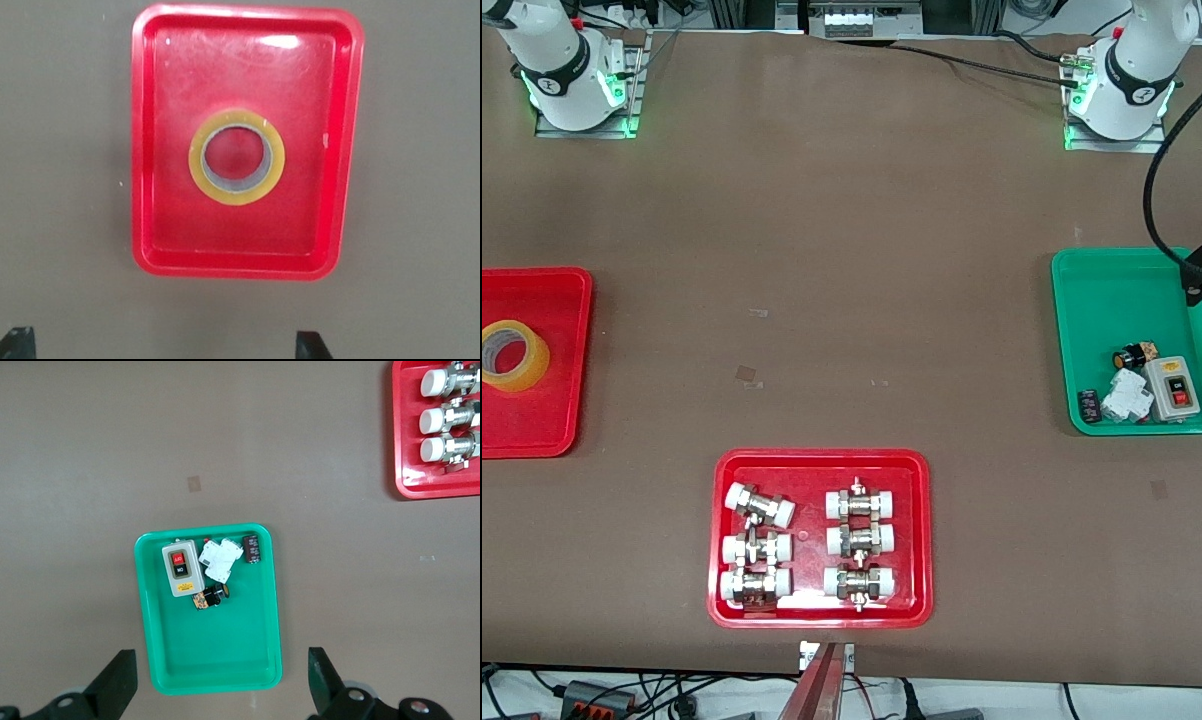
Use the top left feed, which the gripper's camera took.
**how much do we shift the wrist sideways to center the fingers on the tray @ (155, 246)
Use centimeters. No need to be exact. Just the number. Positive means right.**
-4

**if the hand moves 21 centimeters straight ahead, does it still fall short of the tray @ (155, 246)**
yep

